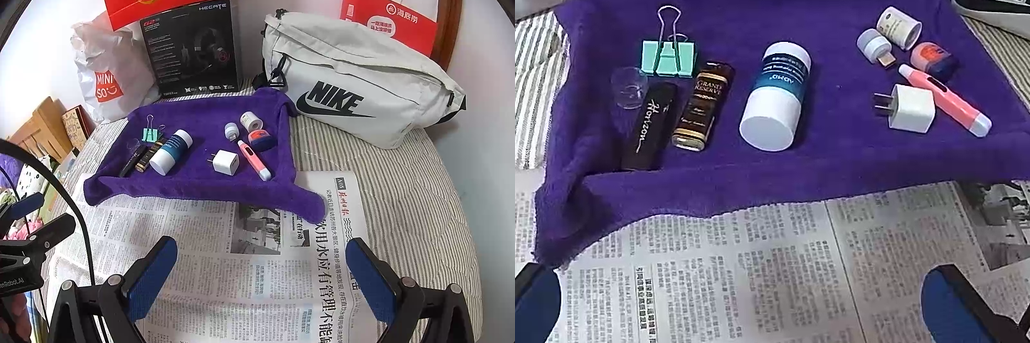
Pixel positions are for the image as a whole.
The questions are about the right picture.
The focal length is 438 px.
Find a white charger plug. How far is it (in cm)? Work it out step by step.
Position in the image: (911, 108)
Edges: (900, 130), (907, 85)
Apparent size = sqrt((907 - 900)^2 + (130 - 85)^2) = 46 px
Real size: about 3.3 cm
Distance from the camera = focal length * real size / apparent size = 438 * 3.3 / 46 = 31.4 cm
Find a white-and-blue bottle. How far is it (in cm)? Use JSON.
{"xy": [776, 96], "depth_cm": 28.0}
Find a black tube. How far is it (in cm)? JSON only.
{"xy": [648, 124], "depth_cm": 29.4}
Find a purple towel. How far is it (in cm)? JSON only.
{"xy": [819, 162], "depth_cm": 25.2}
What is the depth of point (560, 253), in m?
0.24
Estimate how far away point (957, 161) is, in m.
0.27
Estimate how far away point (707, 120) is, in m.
0.30
